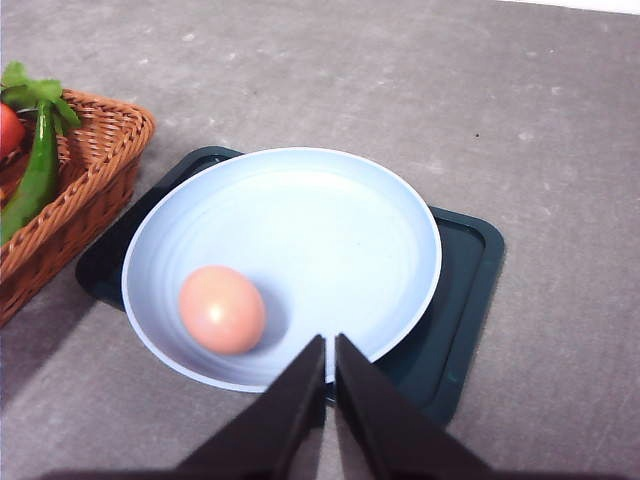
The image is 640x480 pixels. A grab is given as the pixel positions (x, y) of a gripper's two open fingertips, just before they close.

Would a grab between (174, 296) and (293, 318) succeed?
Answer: Yes

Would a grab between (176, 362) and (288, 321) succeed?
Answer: No

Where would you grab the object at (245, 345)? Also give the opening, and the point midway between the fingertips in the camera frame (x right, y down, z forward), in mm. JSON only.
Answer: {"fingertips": [[169, 302], [290, 338]], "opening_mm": 80, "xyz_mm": [-60, 48, 269]}

